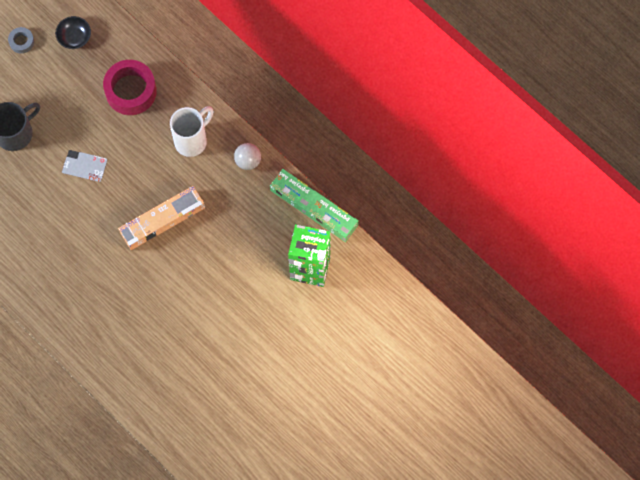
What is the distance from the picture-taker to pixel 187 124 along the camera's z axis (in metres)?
3.858

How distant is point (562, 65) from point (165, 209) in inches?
51.22

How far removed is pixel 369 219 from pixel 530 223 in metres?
0.623

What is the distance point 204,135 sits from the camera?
381.5 centimetres

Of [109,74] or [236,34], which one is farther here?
[236,34]

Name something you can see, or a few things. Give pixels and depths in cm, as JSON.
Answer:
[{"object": "box", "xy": [314, 205], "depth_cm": 378.7}, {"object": "mug", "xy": [190, 130], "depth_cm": 387.4}]

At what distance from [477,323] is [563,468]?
31.26 inches

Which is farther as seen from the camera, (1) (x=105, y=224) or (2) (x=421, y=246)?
(2) (x=421, y=246)

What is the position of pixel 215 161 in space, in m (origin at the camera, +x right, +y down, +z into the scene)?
(-0.223, -0.168, 3.857)

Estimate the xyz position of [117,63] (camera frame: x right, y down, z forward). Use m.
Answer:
(-0.435, -0.379, 3.872)

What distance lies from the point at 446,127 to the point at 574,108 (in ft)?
2.496

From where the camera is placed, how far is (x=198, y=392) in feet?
12.175

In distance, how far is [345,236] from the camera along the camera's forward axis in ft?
12.359

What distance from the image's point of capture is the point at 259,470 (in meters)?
3.663

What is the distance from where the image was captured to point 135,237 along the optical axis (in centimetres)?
377.1

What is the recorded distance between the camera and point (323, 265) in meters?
3.616

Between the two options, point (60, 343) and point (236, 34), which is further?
point (236, 34)

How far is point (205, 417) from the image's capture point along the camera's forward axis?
369.6 centimetres
